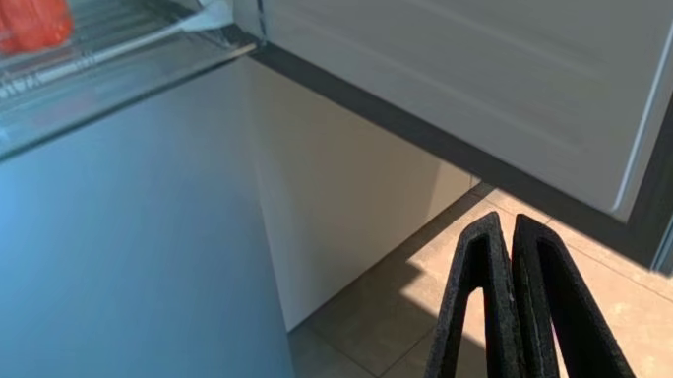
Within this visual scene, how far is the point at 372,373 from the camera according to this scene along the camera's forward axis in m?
1.309

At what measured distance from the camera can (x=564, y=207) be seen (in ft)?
1.478

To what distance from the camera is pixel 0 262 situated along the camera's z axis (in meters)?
0.702

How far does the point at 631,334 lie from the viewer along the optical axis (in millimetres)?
1328

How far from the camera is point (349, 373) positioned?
1316 mm

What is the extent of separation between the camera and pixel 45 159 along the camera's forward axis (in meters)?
0.694
